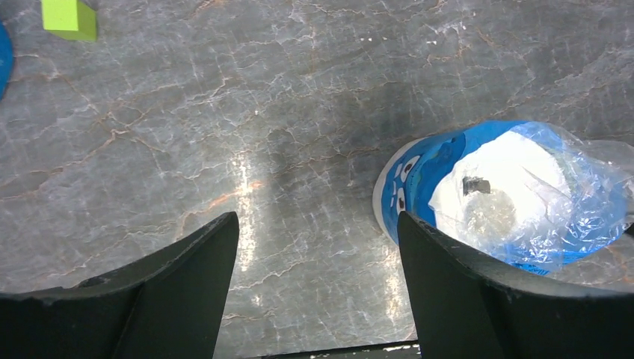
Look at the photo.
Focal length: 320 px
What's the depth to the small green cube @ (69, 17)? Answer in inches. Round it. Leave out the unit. 10
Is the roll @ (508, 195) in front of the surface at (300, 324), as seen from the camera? Yes.
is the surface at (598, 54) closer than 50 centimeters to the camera Yes.
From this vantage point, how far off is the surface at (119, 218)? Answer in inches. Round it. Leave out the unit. 11
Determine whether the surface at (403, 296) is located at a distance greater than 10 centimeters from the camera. Yes.
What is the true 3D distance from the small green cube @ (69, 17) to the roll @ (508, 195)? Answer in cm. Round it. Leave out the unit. 33
